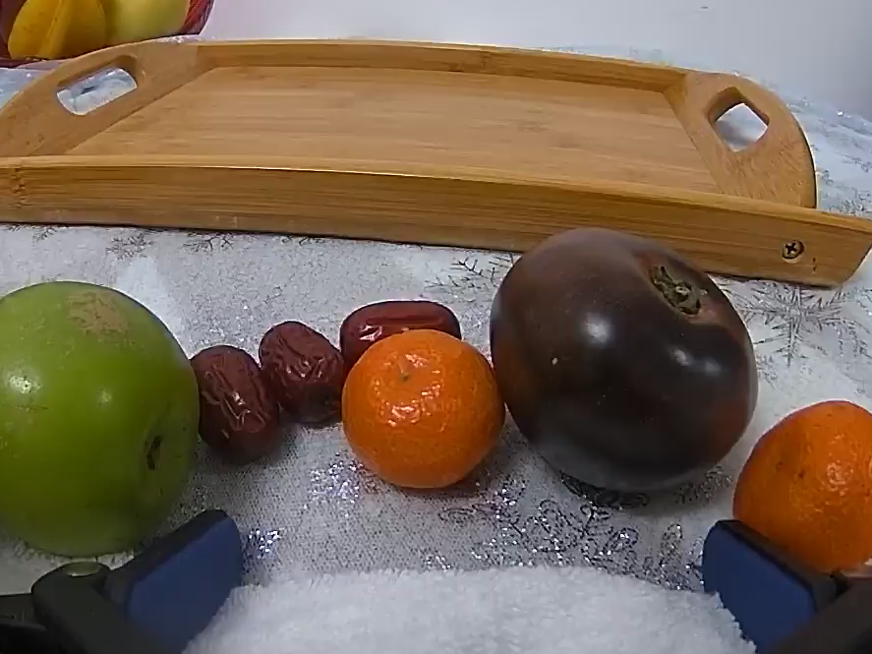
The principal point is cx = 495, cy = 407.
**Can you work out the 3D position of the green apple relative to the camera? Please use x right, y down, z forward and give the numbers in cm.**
(-7.5, 1.2, 12.0)

